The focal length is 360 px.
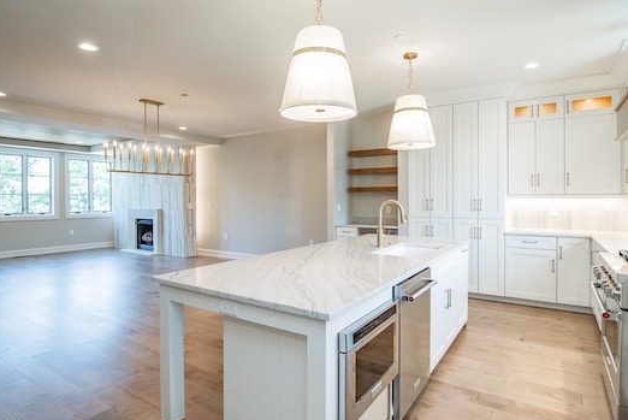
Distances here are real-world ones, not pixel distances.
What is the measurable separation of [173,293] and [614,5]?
3.52m

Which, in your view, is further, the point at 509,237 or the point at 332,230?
the point at 332,230

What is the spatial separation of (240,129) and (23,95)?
3.38 m

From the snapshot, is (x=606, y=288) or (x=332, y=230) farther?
(x=332, y=230)

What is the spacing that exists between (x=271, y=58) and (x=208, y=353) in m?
2.80

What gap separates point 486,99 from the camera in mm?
4480

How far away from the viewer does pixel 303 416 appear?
149 cm

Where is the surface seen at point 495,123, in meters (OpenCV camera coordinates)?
(2.24, -1.07, 4.47)

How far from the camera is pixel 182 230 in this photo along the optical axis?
8.22m

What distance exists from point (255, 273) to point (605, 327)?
2343 mm

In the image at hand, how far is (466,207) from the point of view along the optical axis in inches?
184

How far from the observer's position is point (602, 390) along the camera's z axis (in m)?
2.47

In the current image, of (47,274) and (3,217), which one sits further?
(3,217)

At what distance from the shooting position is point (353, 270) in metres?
2.06

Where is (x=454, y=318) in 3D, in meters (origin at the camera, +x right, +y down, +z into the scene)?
(1.21, 0.93, 3.13)

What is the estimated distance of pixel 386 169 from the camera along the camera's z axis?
555 centimetres

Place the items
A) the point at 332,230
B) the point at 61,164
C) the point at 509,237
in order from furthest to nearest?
the point at 61,164
the point at 332,230
the point at 509,237

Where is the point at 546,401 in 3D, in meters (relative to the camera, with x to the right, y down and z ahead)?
(1.51, 1.24, 2.35)

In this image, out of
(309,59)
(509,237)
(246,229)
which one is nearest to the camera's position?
(309,59)

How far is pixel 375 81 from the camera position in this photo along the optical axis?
13.8 feet

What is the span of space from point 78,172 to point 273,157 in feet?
19.4

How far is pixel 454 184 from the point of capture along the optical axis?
4745 millimetres

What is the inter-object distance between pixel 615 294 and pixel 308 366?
6.15ft
